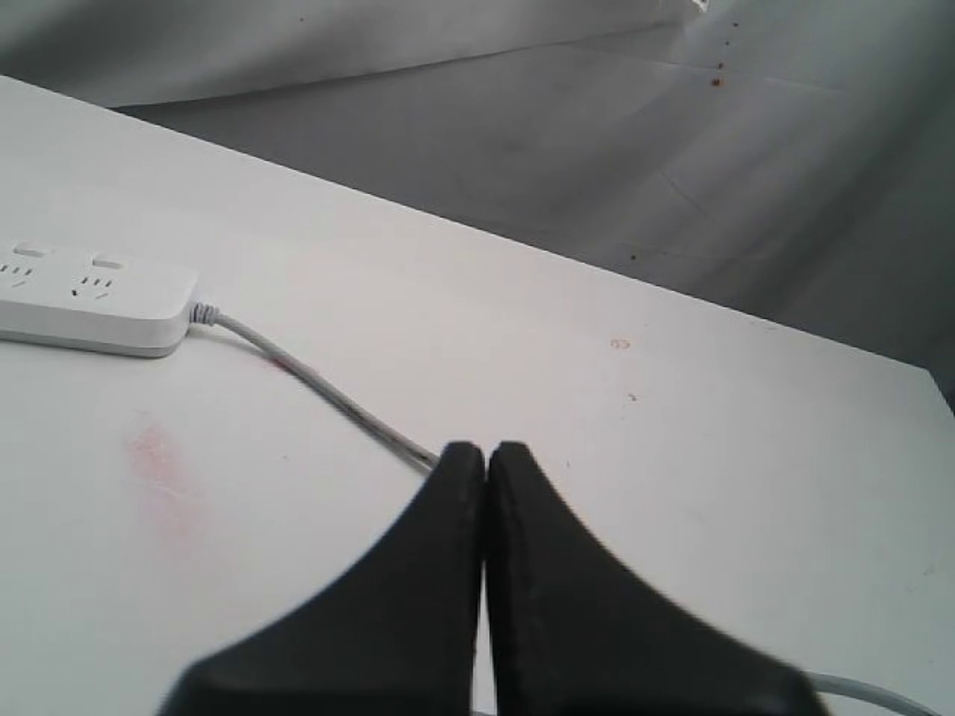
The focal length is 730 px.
| distance, fingertips to the switch at (27, 249) | 422 millimetres. |
